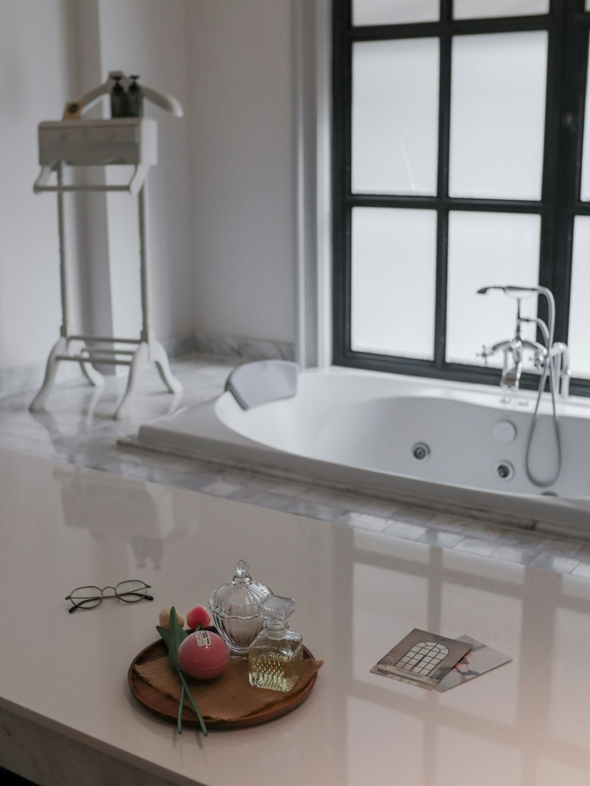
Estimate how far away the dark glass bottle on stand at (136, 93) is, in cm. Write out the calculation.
Edge pixels: (135, 75), (135, 117)
Real size: about 17.6 cm
Size in the image = 117 - 75 = 42 px
Focal length: about 920 px
Depth = focal length * real size / size in the image = 920 * 17.6 / 42 = 385.5 cm
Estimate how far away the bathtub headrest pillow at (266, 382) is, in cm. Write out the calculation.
Edge pixels: (224, 391), (299, 369)
Real size: about 31.6 cm
Size in the image = sqrt((299 - 224)^2 + (391 - 369)^2) = 78 px
Depth = focal length * real size / size in the image = 920 * 31.6 / 78 = 372.7 cm
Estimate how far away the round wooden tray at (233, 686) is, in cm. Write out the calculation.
Edge pixels: (127, 679), (312, 689)
Real size: about 20.9 cm
Size in the image = sqrt((312 - 127)^2 + (689 - 679)^2) = 185 px
Depth = focal length * real size / size in the image = 920 * 20.9 / 185 = 103.9 cm
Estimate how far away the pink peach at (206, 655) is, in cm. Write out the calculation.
Edge pixels: (178, 655), (229, 655)
Real size: about 6.0 cm
Size in the image = 229 - 178 = 51 px
Depth = focal length * real size / size in the image = 920 * 6.0 / 51 = 108.2 cm
